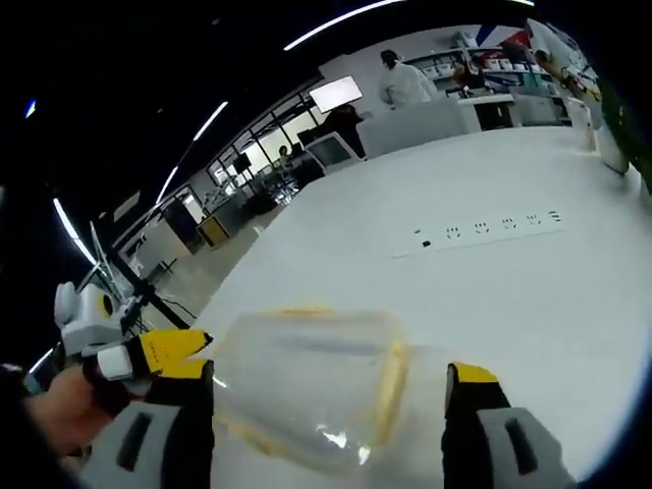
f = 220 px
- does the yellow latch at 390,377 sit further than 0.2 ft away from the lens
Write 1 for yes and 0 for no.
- 1
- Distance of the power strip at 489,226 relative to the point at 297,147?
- 16.4 ft
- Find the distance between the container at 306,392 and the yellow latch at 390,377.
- 0.3 ft
